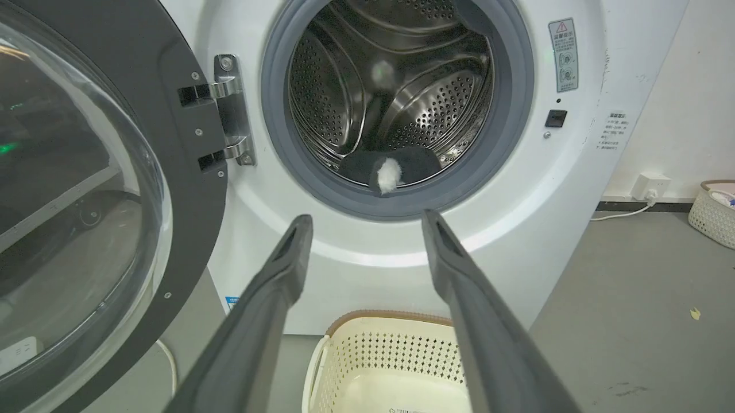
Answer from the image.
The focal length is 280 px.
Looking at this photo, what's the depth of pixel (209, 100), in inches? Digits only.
12.3
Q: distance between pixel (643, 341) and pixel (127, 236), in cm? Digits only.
96.8
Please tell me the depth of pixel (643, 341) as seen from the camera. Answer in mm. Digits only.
596
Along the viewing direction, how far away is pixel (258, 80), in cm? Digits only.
34.5
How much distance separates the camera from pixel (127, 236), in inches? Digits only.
11.0
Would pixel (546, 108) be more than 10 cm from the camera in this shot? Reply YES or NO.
YES
